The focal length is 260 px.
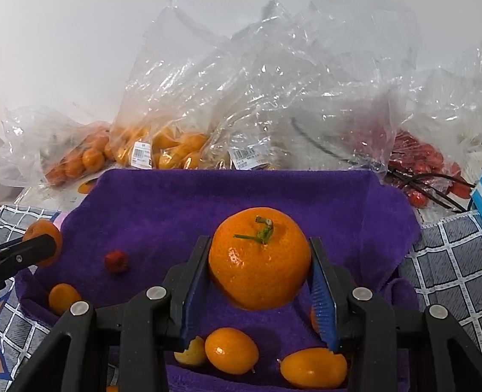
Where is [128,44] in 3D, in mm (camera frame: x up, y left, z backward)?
(240, 189, -348)

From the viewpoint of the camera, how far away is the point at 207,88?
1.042 ft

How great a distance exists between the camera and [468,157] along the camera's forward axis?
0.871 feet

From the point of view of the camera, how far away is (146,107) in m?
0.342

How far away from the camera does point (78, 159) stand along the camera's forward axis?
388 mm

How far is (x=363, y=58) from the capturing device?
17.2cm

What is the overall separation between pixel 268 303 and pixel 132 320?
0.168 ft

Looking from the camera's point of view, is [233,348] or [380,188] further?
[380,188]

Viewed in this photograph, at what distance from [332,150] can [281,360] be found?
217 mm

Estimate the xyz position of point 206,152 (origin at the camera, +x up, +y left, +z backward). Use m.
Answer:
(0.052, 0.042, -0.316)

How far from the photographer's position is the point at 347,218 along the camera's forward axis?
9.41 inches

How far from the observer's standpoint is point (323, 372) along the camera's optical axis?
12.6cm

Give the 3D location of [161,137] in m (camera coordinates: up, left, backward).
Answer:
(0.080, 0.113, -0.350)

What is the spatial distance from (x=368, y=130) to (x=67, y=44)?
52.0 centimetres

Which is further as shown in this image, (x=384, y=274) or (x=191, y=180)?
(x=191, y=180)

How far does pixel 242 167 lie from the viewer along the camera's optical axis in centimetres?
30.1

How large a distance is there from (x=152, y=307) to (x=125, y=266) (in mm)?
185

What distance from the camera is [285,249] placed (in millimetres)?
98

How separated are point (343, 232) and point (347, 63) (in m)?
0.152

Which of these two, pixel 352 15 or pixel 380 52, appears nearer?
pixel 352 15

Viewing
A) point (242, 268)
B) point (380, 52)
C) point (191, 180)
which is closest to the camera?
point (242, 268)

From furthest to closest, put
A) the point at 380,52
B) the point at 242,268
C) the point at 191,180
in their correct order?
the point at 191,180, the point at 380,52, the point at 242,268

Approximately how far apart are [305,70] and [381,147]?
0.113m
